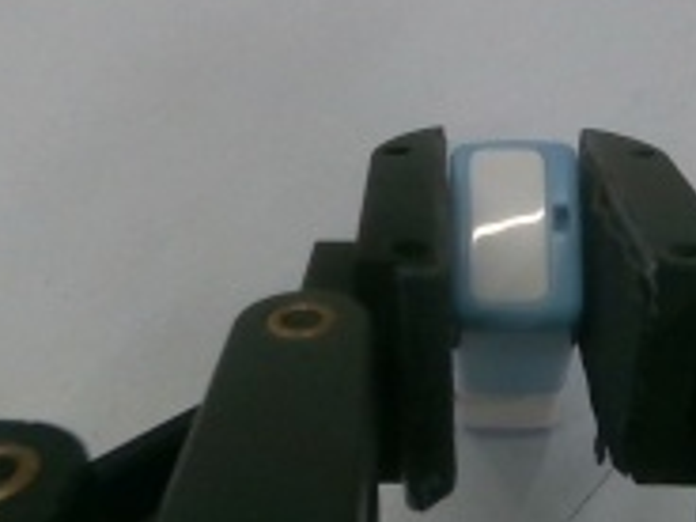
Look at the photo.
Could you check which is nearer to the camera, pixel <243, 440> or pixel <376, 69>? pixel <243, 440>
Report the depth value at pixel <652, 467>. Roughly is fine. 9 cm
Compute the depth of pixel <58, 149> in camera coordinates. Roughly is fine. 17 cm
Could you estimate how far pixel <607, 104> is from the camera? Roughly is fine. 15 cm
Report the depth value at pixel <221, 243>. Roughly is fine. 16 cm
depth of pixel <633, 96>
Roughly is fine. 15 cm
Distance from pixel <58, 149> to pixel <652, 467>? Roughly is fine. 13 cm
